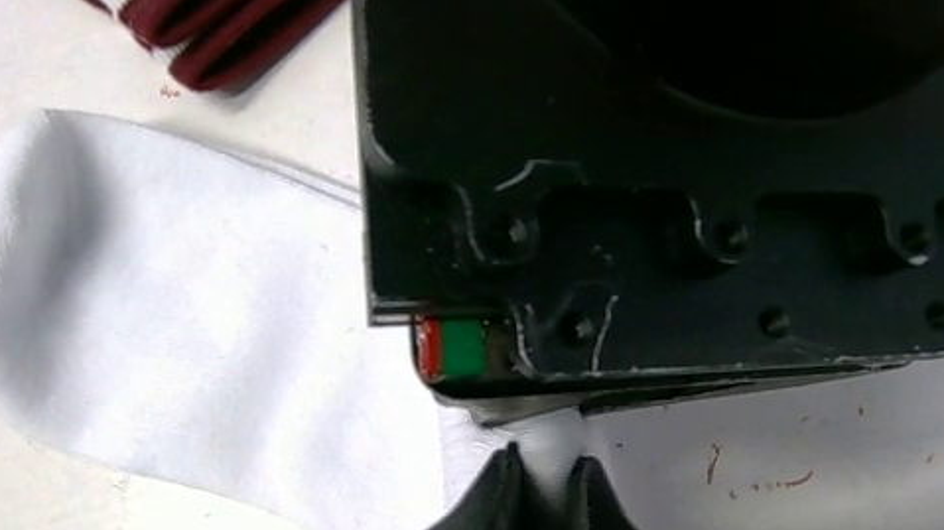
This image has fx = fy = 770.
The white fabric located at (160, 286) lies to the gripper's left.
